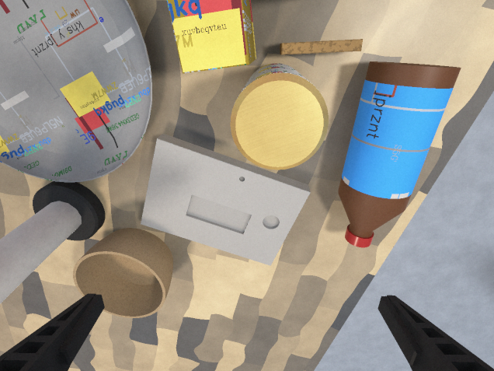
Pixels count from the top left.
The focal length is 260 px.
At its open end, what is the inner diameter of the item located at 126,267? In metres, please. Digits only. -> 0.118
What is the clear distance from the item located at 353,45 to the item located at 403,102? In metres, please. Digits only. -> 0.013
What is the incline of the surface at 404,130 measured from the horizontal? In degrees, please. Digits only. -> 10
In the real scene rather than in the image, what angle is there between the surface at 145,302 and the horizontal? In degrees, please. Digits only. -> 85
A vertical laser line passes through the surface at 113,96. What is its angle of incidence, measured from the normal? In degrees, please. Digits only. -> 0
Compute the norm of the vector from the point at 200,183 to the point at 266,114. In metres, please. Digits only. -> 0.167
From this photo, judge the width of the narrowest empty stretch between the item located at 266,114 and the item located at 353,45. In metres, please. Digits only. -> 0.008
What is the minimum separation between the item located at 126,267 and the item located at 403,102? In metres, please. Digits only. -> 0.239
